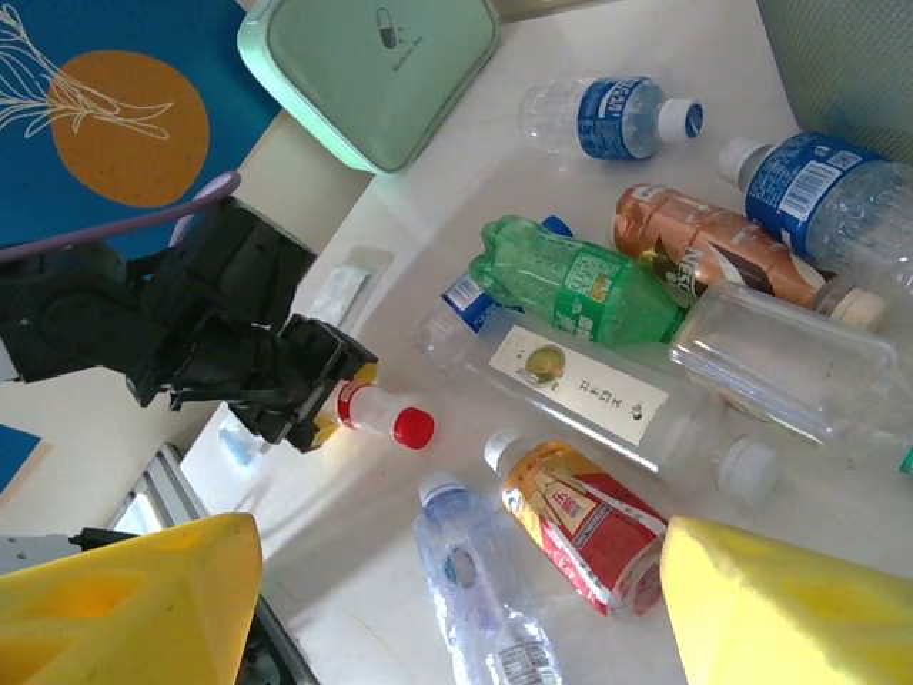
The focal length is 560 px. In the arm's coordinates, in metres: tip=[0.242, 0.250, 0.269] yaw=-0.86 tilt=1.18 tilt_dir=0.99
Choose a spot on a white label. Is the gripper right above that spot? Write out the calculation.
White label: pixel (619, 403)
Spot straight below the gripper: (759, 676)
Error right in the image: about -0.025 m
Error up in the image: about 0.129 m
Image right, in the arm's axes = (cos(yaw), sin(yaw)) = (cos(-0.86), sin(-0.86)) = (0.652, -0.758)
Image up, in the arm's axes = (-sin(yaw), cos(yaw)) = (0.758, 0.652)
Move = error right * image right + error up * image up = -0.025 * (0.652, -0.758) + 0.129 * (0.758, 0.652) = (0.081, 0.103) m
New position = tip + move = (0.242, 0.250) + (0.081, 0.103) = (0.323, 0.353) m
Length of the move = sqrt(0.081^2 + 0.103^2) = 0.131 m
Lined up (within 0.02 m)? 0.131 >= 0.02, so no
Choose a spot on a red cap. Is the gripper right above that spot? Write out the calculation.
Red cap: pixel (414, 428)
Spot straight below the gripper: (759, 676)
Error right in the image: about -0.191 m
Error up in the image: about 0.172 m
Image right, in the arm's axes = (cos(yaw), sin(yaw)) = (cos(-0.86), sin(-0.86)) = (0.652, -0.758)
Image up, in the arm's axes = (-sin(yaw), cos(yaw)) = (0.758, 0.652)
Move = error right * image right + error up * image up = -0.191 * (0.652, -0.758) + 0.172 * (0.758, 0.652) = (0.006, 0.257) m
New position = tip + move = (0.242, 0.250) + (0.006, 0.257) = (0.248, 0.507) m
Length of the move = sqrt(0.006^2 + 0.257^2) = 0.257 m
Lined up (within 0.02 m)? 0.257 >= 0.02, so no
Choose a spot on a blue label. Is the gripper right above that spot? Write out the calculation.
Blue label: pixel (803, 170)
Spot straight below the gripper: (759, 676)
Error right in the image: about 0.104 m
Error up in the image: about 0.233 m
Image right, in the arm's axes = (cos(yaw), sin(yaw)) = (cos(-0.86), sin(-0.86)) = (0.652, -0.758)
Image up, in the arm's axes = (-sin(yaw), cos(yaw)) = (0.758, 0.652)
Move = error right * image right + error up * image up = 0.104 * (0.652, -0.758) + 0.233 * (0.758, 0.652) = (0.244, 0.073) m
New position = tip + move = (0.242, 0.250) + (0.244, 0.073) = (0.486, 0.323) m
Length of the move = sqrt(0.244^2 + 0.073^2) = 0.255 m
Lined up (within 0.02 m)? 0.255 >= 0.02, so no
